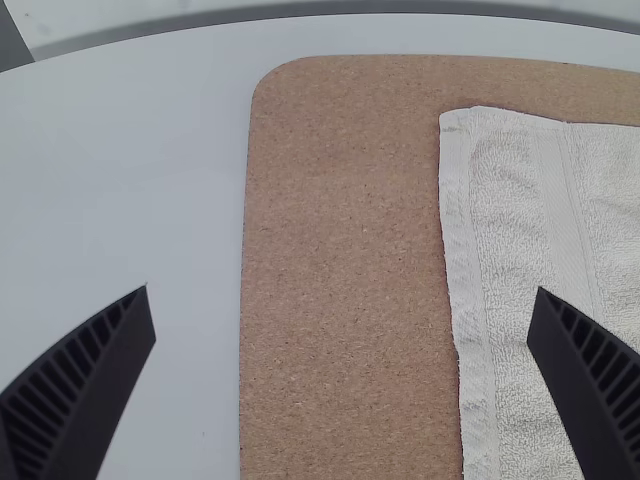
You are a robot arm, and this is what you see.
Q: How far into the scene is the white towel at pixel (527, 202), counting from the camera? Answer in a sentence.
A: It's roughly 29.9 centimeters from the lens.
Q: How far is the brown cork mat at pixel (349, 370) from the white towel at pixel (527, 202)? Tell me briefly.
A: Straight line: 13.8 centimeters.
